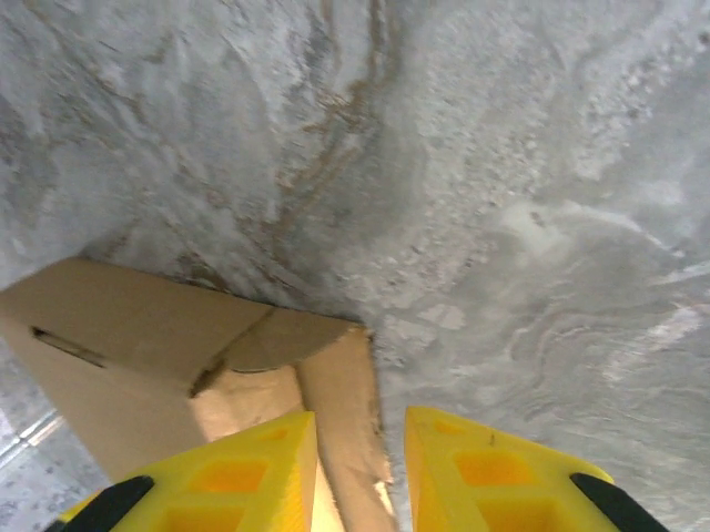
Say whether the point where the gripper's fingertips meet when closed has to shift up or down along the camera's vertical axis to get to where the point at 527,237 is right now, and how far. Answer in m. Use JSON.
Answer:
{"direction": "up", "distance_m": 0.044}

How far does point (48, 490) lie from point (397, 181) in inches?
35.59

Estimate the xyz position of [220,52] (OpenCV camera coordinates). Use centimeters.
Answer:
(-4.4, -6.9, 13.8)

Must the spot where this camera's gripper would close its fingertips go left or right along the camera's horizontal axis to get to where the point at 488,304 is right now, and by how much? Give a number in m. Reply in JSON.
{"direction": "right", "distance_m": 0.043}

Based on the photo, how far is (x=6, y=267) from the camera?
0.333 m

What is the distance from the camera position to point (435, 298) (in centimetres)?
15.2

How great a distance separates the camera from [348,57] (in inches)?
4.70

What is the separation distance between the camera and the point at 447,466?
0.220ft

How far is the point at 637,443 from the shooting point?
0.478 feet

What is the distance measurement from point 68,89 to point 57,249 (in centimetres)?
13.1

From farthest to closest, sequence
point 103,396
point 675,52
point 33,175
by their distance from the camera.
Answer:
point 33,175 > point 103,396 > point 675,52

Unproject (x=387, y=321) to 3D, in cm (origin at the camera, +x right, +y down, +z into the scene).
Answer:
(1.2, 2.2, 17.0)

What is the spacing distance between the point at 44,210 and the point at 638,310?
0.297 meters

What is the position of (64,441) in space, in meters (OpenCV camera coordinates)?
(-0.406, 0.244, 0.597)

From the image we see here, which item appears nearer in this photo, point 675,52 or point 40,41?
point 675,52

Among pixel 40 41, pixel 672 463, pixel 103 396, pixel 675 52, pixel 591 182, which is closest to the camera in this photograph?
pixel 675 52

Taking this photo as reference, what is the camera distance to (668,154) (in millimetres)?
97

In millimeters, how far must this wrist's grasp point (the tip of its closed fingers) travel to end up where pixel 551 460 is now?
40

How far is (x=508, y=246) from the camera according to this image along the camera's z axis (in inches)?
5.05

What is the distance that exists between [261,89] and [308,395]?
128 millimetres

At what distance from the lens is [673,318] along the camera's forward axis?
0.117m

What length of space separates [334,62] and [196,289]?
134mm

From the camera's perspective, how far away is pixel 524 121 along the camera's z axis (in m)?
0.108

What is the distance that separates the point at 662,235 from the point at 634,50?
0.045m

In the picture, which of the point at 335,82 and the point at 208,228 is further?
the point at 208,228

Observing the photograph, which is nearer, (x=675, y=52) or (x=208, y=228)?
(x=675, y=52)

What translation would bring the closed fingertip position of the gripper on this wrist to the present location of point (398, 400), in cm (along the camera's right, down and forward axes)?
(1.8, 2.5, 10.1)
